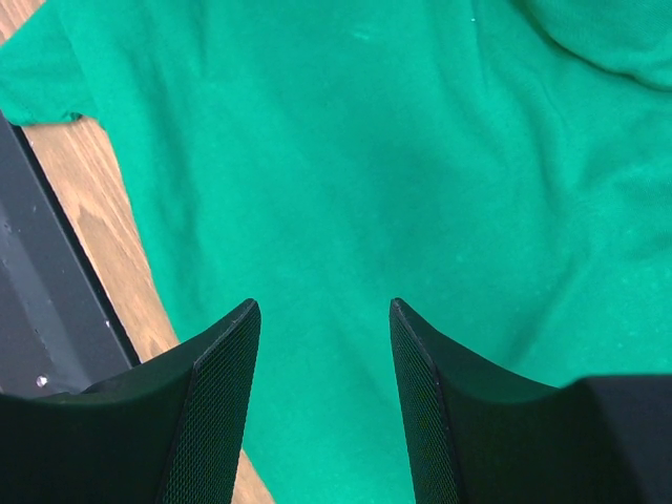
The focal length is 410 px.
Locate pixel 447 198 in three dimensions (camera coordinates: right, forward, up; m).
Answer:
(0.058, 0.220, 0.030)

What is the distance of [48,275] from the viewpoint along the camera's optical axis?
304mm

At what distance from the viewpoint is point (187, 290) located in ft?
0.882

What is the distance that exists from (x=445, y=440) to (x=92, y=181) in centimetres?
29.8

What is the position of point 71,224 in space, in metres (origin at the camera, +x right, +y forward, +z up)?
(-0.193, 0.295, 0.022)

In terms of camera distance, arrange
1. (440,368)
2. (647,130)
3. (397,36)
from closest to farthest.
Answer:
1. (440,368)
2. (647,130)
3. (397,36)

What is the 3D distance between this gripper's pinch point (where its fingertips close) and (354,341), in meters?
0.101

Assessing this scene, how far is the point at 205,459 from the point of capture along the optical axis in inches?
3.58

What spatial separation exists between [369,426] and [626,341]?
0.146 m

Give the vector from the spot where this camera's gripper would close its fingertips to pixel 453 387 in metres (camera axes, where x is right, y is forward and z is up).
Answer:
(0.026, -0.077, -0.004)

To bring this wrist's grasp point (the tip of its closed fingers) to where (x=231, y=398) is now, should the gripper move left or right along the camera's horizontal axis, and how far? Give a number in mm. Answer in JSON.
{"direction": "left", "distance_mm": 23}

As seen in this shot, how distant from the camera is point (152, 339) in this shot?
11.21 inches

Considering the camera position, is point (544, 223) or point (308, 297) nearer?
point (544, 223)

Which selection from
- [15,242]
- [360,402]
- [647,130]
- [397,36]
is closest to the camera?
[647,130]

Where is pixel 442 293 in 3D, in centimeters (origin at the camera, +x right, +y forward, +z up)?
(5.7, 22.7, -2.2)

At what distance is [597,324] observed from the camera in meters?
0.207

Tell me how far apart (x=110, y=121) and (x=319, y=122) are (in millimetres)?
133

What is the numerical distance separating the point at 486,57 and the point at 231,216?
168 millimetres

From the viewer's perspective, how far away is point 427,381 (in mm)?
88

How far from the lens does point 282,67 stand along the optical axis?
0.237 m

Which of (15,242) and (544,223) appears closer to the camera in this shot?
(544,223)

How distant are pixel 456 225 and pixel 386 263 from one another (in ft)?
0.141

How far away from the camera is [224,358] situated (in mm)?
106

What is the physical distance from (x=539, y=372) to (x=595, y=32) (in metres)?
0.167

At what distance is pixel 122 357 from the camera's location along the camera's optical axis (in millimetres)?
294

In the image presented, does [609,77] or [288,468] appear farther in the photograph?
[288,468]

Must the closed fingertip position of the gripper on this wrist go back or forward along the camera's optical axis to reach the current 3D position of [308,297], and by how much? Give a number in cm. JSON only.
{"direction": "forward", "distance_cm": 9.9}
